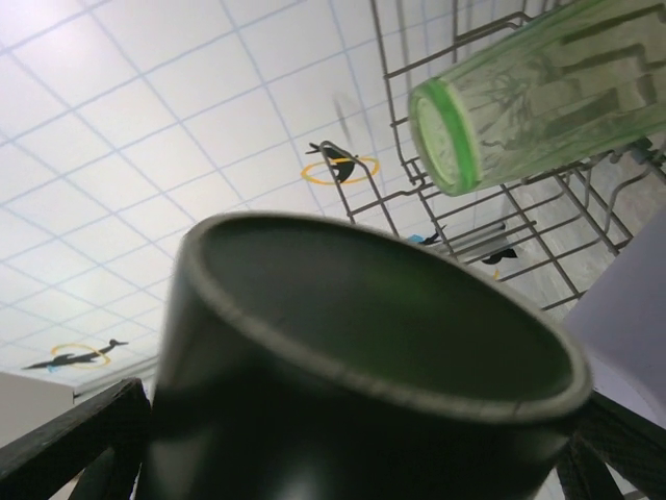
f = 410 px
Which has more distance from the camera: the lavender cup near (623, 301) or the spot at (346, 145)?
The spot at (346, 145) is further away.
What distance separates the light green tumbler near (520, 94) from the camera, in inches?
The camera is 7.0 inches from the light green tumbler near (520, 94).
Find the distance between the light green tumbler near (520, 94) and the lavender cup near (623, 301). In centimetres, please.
That's roughly 10.0 centimetres.
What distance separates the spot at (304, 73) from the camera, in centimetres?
That's 40.4 centimetres.
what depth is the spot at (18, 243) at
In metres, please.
I'd estimate 0.482 metres.
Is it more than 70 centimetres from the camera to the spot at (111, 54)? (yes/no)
No
